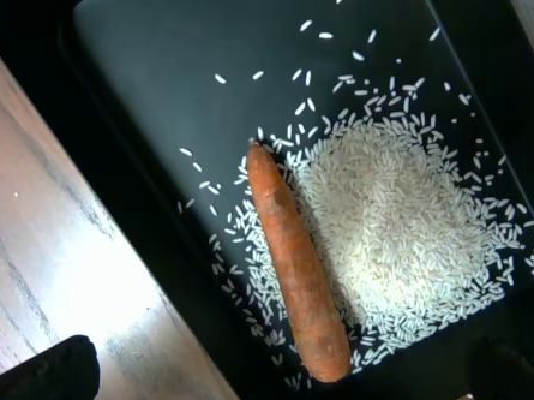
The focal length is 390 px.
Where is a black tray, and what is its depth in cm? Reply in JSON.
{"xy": [77, 54], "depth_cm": 19.9}
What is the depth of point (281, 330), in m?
0.228
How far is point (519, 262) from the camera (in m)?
0.213
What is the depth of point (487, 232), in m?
0.210
